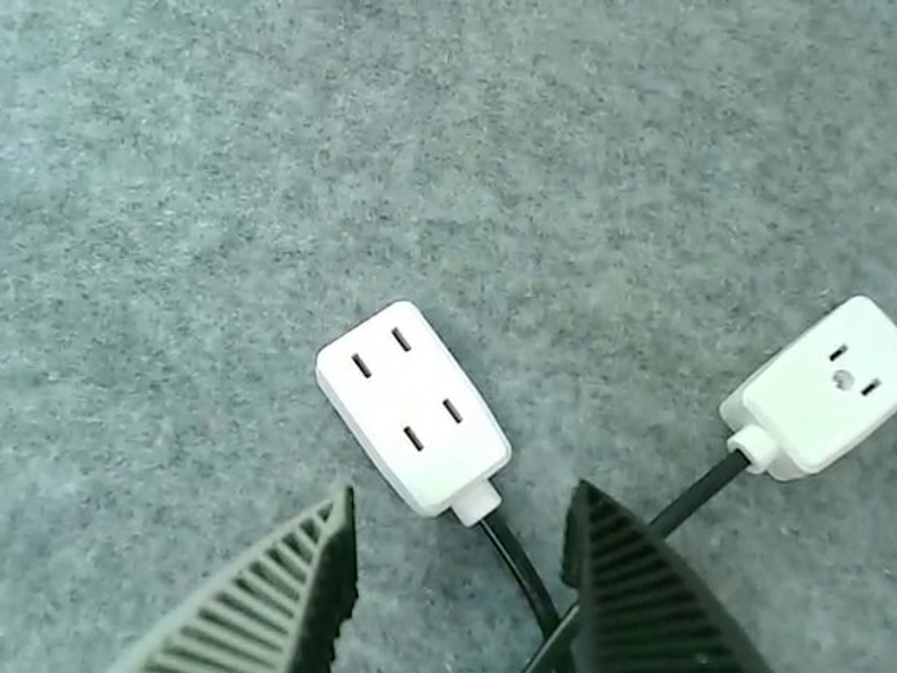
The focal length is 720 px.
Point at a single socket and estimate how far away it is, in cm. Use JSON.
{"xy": [832, 388], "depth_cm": 15.9}
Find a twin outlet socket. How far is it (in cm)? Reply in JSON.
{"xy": [411, 407], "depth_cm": 14.6}
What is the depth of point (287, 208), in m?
0.17
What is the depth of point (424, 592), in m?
0.15
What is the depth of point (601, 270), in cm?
17.7
